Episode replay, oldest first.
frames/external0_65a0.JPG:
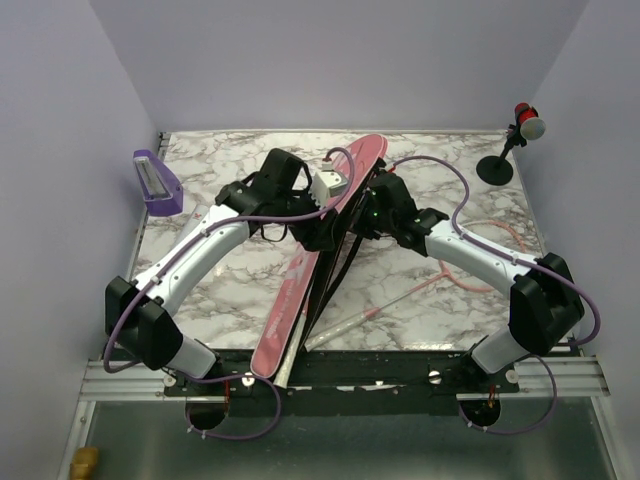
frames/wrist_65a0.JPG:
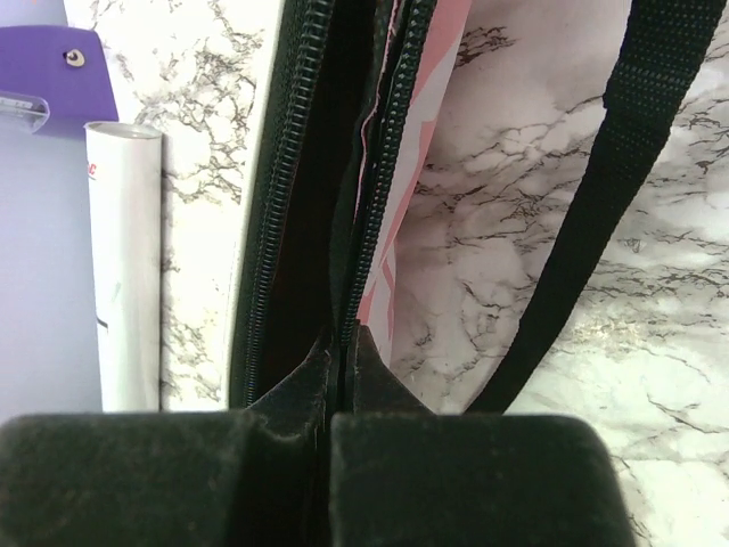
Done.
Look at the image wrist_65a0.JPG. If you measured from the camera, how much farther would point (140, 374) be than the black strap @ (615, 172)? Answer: 12.9 inches
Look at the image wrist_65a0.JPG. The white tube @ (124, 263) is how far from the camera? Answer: 18.1 inches
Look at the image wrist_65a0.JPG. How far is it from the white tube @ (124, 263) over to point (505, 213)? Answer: 15.4 inches
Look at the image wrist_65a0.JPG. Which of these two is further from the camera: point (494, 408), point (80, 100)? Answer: Point (80, 100)
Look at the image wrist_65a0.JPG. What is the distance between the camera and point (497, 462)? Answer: 1.3 inches
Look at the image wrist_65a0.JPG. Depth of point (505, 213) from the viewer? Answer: 9.7 inches
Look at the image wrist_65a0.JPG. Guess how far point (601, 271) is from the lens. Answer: 8.7 inches
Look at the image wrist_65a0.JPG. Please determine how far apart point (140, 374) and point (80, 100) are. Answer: 12.4 inches
